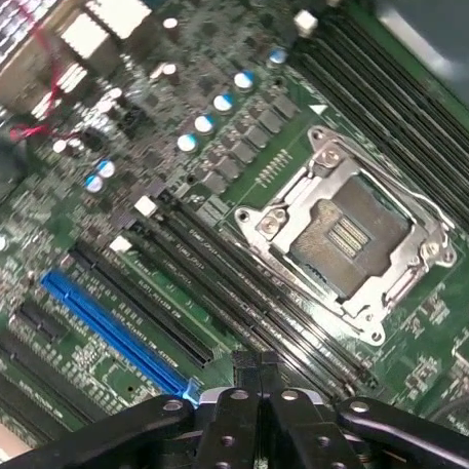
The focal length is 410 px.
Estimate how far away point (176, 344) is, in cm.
20.5
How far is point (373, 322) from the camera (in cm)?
20.9
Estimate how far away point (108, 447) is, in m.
0.082
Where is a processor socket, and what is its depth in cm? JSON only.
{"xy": [346, 234], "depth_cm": 20.8}
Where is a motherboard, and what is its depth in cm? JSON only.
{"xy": [255, 179], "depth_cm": 20.8}
